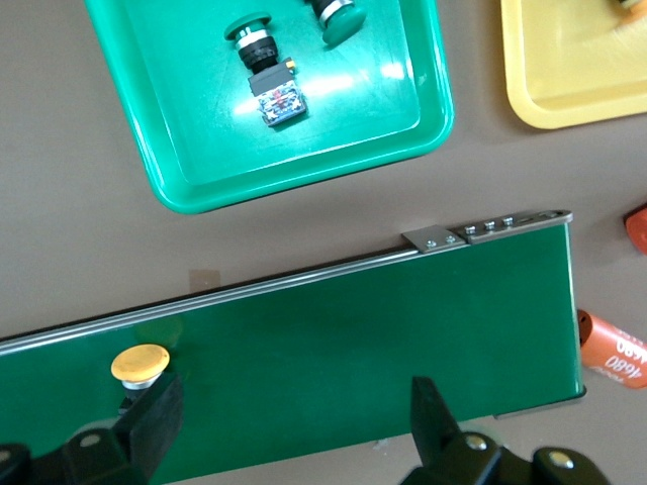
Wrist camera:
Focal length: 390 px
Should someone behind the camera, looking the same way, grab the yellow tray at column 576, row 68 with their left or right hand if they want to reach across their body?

Left

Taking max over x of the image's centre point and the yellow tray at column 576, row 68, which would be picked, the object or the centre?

The object

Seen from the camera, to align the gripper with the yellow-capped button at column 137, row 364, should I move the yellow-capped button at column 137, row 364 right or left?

Right

